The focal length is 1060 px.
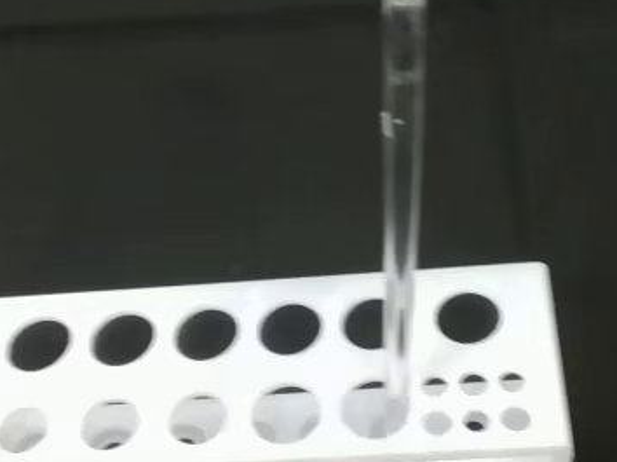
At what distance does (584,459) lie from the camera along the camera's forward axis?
40.8 centimetres

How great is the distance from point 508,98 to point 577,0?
8.3cm

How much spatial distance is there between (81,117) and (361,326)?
0.257 meters

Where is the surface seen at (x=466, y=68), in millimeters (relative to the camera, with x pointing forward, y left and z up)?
(554, -82, 85)

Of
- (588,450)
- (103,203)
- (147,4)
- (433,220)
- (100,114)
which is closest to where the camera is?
(588,450)

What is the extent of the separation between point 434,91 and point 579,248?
123 mm

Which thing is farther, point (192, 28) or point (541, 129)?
point (192, 28)

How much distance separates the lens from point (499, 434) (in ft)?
1.053

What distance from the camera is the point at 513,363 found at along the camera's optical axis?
33.7 centimetres

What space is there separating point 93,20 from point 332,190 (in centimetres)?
19.2

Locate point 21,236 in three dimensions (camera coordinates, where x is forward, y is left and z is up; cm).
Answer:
(52.1, 13.5, -0.3)

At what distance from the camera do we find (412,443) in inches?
12.73

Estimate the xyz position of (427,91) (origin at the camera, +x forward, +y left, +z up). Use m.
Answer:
(0.548, -0.061, 0.072)

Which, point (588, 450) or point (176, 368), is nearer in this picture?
point (176, 368)

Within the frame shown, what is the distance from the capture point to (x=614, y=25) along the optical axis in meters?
0.560

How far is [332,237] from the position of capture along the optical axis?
1.626ft

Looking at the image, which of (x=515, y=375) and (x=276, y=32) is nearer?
(x=515, y=375)

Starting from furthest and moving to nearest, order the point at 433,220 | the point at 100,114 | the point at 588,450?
the point at 100,114 > the point at 433,220 > the point at 588,450

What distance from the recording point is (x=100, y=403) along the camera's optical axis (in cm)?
35.2

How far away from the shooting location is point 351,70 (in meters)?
0.564

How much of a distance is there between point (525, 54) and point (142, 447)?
0.317 metres

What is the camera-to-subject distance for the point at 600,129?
0.516m

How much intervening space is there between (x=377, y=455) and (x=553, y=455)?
0.178 feet
